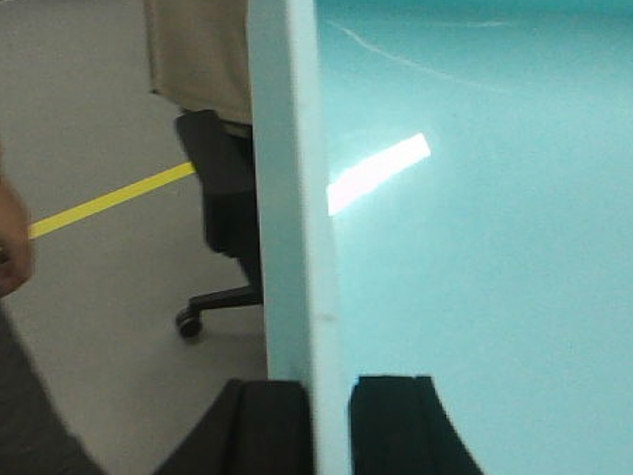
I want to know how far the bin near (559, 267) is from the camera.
215 millimeters
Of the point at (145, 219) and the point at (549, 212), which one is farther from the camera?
the point at (145, 219)
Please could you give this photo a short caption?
Gripper at a light blue bin's edge
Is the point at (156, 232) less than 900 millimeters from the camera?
no
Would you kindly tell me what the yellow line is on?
The grey floor
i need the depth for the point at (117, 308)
1630 millimeters
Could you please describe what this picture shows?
Two black gripper fingers are at the edge of a glossy light blue bin-like container, with a grey floor, a yellow line, part of a wheeled chair and part of a person to the left.
